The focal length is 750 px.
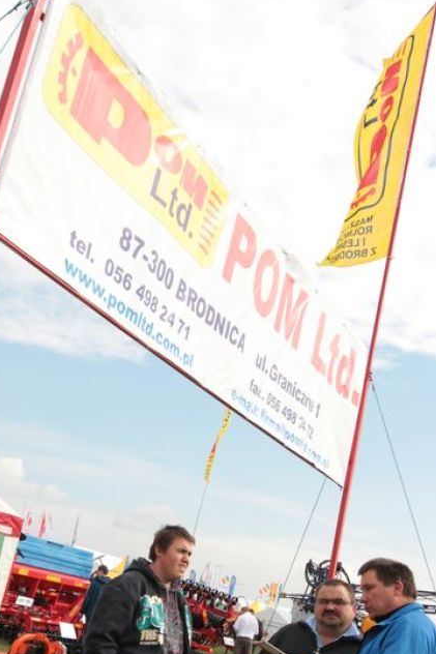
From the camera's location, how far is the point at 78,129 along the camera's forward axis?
14.8ft

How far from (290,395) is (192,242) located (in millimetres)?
1981

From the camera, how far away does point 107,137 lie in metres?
4.76

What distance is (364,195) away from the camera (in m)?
8.20

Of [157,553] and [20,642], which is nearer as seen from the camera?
[157,553]

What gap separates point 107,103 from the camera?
4768 millimetres

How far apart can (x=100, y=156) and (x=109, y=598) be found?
2.62 metres

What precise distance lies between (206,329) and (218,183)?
1097 mm

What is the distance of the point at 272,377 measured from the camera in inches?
256

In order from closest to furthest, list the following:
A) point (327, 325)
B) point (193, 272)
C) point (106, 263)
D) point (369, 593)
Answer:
point (369, 593)
point (106, 263)
point (193, 272)
point (327, 325)

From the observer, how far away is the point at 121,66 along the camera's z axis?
4.92m

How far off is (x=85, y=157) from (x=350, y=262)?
3.96 m

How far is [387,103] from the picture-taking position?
844 centimetres

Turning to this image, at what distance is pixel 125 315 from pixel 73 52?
1541 mm

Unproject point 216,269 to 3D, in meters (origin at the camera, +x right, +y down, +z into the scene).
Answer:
(-0.02, -0.42, 5.77)

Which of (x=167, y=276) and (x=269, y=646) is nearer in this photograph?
(x=269, y=646)

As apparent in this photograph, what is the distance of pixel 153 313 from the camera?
5.02 meters

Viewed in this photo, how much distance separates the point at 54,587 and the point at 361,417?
1356 centimetres

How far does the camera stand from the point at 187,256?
5418 millimetres

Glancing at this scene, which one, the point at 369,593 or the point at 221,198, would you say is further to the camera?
the point at 221,198

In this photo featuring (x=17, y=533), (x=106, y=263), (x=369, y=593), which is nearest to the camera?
(x=369, y=593)

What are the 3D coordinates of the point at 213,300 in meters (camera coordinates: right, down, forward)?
(-0.04, -0.19, 5.72)

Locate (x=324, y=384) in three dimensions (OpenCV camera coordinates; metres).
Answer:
(1.02, 0.57, 7.39)
